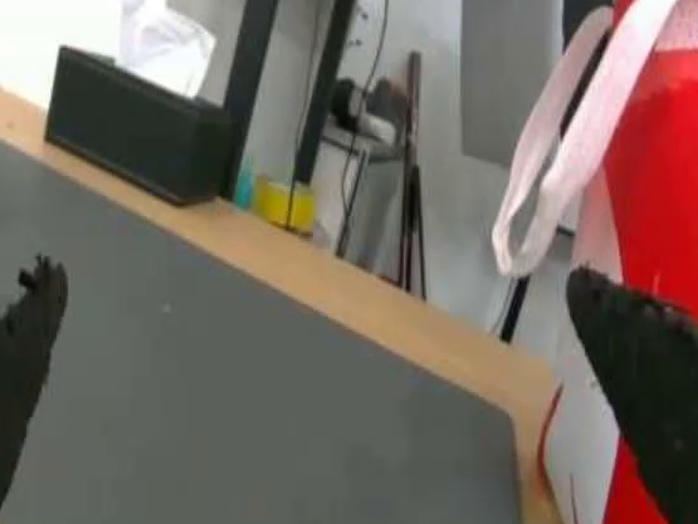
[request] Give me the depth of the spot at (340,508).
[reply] 348 mm.
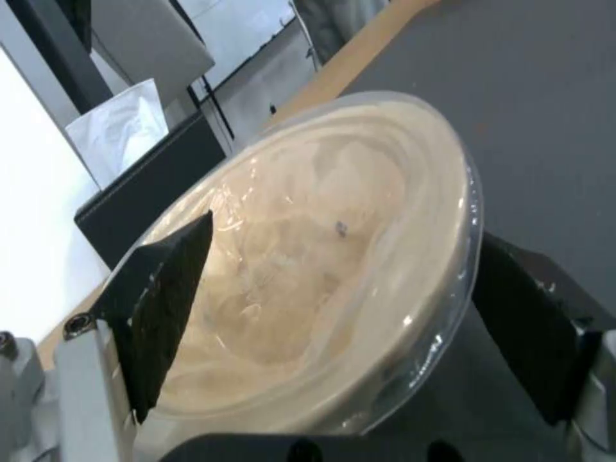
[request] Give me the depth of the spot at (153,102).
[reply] 483 mm.
